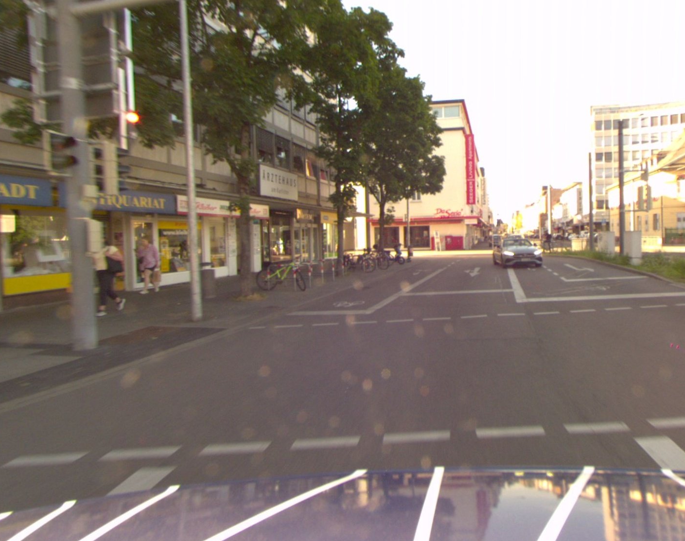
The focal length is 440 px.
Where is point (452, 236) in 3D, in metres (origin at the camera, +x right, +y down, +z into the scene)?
(11.98, -3.56, 45.36)

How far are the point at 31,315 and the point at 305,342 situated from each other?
24.2 ft

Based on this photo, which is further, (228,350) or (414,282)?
(414,282)

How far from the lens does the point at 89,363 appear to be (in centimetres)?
747

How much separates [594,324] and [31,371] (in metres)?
8.31

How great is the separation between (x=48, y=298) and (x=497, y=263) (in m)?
16.7

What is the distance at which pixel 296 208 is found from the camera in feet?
70.0

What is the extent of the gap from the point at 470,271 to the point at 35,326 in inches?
524

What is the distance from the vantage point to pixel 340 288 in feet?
50.6

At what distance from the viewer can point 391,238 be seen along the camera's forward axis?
5373 centimetres

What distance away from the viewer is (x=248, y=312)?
1121 cm

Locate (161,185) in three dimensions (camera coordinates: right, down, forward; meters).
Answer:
(-4.68, -2.36, 13.40)

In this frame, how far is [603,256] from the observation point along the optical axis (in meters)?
18.2

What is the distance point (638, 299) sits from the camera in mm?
8399

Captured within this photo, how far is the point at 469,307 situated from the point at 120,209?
9.02 metres

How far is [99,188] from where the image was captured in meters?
7.77

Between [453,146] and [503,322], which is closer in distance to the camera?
[503,322]

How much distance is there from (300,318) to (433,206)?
125 ft

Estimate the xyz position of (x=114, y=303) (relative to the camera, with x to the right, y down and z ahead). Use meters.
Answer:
(-4.77, 0.67, 11.19)

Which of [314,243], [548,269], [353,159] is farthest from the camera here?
[314,243]

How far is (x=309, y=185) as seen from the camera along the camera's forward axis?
26691mm

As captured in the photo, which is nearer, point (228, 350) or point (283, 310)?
point (228, 350)

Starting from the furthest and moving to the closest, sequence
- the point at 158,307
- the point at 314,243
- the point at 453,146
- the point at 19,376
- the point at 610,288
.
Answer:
the point at 453,146 > the point at 314,243 > the point at 158,307 > the point at 610,288 > the point at 19,376
